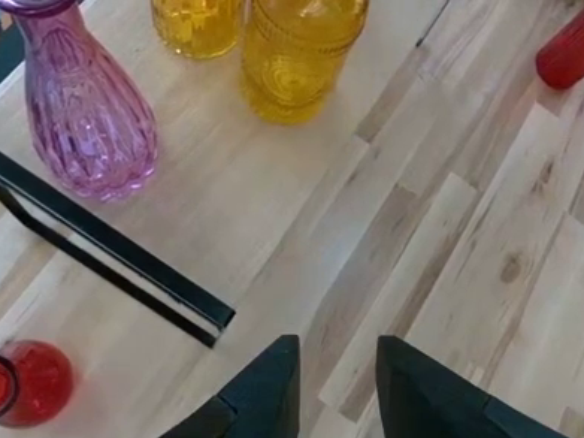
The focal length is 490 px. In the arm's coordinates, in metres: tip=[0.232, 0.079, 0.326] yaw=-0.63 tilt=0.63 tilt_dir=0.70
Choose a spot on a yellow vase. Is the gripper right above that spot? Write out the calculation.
Yellow vase: at (302, 32)
Where the gripper would land: (248, 389)
Offset right in the image: about 0.009 m
Offset up in the image: about 0.186 m
Image right, in the arm's axes = (cos(yaw), sin(yaw)) = (cos(-0.63), sin(-0.63)) = (0.808, -0.589)
Image up, in the arm's axes = (-sin(yaw), cos(yaw)) = (0.589, 0.808)
Move = offset right * image right + offset up * image up = 0.009 * (0.808, -0.589) + 0.186 * (0.589, 0.808) = (0.117, 0.145) m
Target = tip + move = (0.232, 0.079) + (0.117, 0.145) = (0.349, 0.224) m
Distance to move = sqrt(0.117^2 + 0.145^2) = 0.186 m
Lined up (within 0.02 m)? 0.186 >= 0.02, so no
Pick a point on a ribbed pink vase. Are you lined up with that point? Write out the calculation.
Ribbed pink vase: at (90, 111)
Where the gripper would land: (248, 389)
Offset right in the image: about -0.097 m
Offset up in the image: about 0.128 m
Image right, in the arm's axes = (cos(yaw), sin(yaw)) = (cos(-0.63), sin(-0.63)) = (0.808, -0.589)
Image up, in the arm's axes = (-sin(yaw), cos(yaw)) = (0.589, 0.808)
Move = offset right * image right + offset up * image up = -0.097 * (0.808, -0.589) + 0.128 * (0.589, 0.808) = (-0.003, 0.161) m
Target = tip + move = (0.232, 0.079) + (-0.003, 0.161) = (0.229, 0.240) m
Distance to move = sqrt((-0.003)^2 + 0.161^2) = 0.161 m
Lined up (within 0.02 m)? 0.161 >= 0.02, so no
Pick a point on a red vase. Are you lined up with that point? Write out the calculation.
Red vase: at (9, 383)
Where the gripper would land: (248, 389)
Offset right in the image: about -0.162 m
Offset up in the image: about 0.000 m
Image right, in the arm's axes = (cos(yaw), sin(yaw)) = (cos(-0.63), sin(-0.63)) = (0.808, -0.589)
Image up, in the arm's axes = (-sin(yaw), cos(yaw)) = (0.589, 0.808)
Move = offset right * image right + offset up * image up = -0.162 * (0.808, -0.589) + 0.000 * (0.589, 0.808) = (-0.131, 0.095) m
Target = tip + move = (0.232, 0.079) + (-0.131, 0.095) = (0.101, 0.174) m
Distance to move = sqrt((-0.131)^2 + 0.095^2) = 0.162 m
Lined up (within 0.02 m)? 0.162 >= 0.02, so no
